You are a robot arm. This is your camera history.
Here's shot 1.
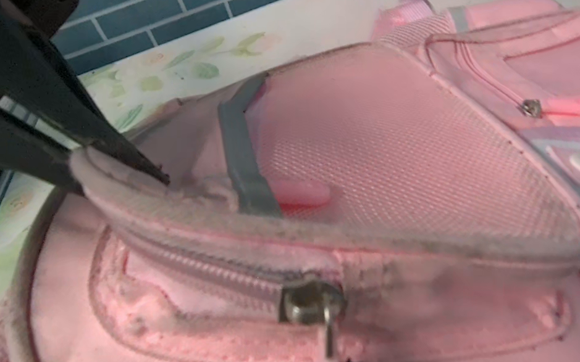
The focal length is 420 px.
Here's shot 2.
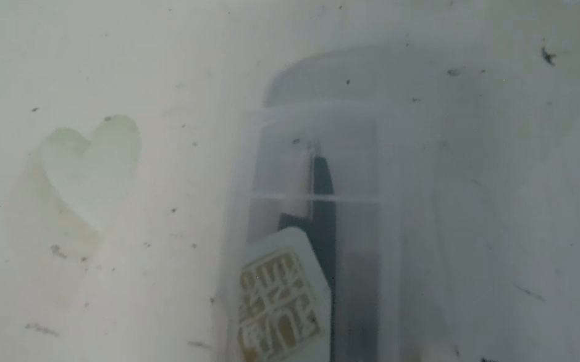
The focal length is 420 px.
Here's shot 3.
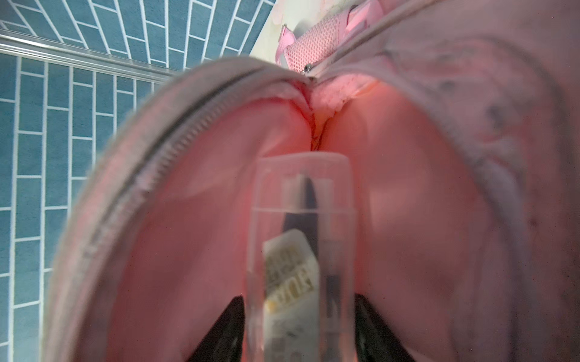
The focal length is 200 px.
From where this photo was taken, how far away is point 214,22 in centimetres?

Roughly 45.2 cm.

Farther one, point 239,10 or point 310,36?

Point 239,10 is further away.

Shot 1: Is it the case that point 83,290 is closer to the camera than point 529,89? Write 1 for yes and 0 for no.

1

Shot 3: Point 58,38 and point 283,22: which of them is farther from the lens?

Farther: point 58,38

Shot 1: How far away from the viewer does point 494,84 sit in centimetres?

The camera is 23.0 cm from point 494,84.

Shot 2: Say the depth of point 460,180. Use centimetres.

The depth is 11.0 cm.

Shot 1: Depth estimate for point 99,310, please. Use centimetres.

Approximately 12.5 cm.

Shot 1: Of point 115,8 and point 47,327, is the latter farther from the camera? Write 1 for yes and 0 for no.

0

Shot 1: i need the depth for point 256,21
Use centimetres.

Roughly 56.9 cm.

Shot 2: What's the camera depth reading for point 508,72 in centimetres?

10.8 cm from the camera.

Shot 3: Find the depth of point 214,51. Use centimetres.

Roughly 53.4 cm.

